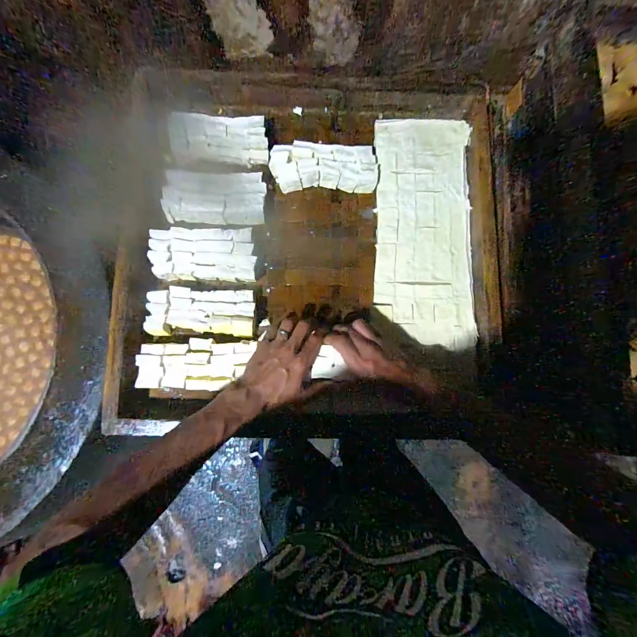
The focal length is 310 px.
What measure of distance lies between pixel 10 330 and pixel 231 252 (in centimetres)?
95.4

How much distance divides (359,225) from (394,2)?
58.7 centimetres

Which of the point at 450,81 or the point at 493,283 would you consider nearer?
the point at 493,283

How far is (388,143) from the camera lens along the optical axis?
1.856 ft

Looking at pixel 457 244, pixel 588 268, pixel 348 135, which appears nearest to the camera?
pixel 588 268

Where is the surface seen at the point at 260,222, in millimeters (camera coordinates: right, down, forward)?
(-104, -171, 550)

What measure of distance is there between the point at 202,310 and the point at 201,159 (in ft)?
0.883

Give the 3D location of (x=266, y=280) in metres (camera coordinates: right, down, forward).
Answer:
(-0.093, -0.067, 0.545)

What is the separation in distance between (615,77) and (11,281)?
1570 mm

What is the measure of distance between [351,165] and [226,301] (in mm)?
322

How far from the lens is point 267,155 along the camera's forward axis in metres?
0.552

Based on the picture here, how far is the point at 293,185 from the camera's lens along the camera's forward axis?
0.543m

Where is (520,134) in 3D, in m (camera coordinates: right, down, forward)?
(0.358, -0.326, 0.548)

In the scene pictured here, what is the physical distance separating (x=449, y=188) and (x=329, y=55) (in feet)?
1.826

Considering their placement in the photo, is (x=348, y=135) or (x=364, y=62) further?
(x=364, y=62)

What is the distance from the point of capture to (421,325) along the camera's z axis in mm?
517

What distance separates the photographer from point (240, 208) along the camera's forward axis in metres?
0.533

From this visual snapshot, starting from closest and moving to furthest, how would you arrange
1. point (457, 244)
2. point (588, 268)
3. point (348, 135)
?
point (588, 268)
point (457, 244)
point (348, 135)

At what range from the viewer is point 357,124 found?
599 millimetres

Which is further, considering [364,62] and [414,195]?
[364,62]

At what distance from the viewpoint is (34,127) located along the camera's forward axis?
0.676m

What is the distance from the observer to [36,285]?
101.0 centimetres

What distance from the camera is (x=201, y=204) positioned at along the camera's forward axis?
1.756 ft
